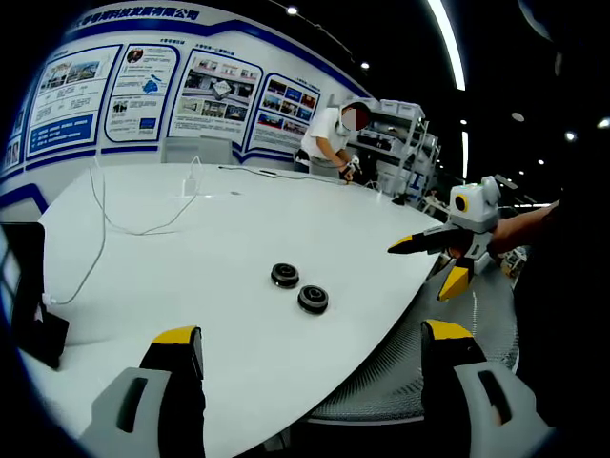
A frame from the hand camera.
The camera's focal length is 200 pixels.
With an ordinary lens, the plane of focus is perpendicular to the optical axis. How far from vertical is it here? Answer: 22 deg.
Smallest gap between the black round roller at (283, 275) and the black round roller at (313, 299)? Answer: 21 millimetres.
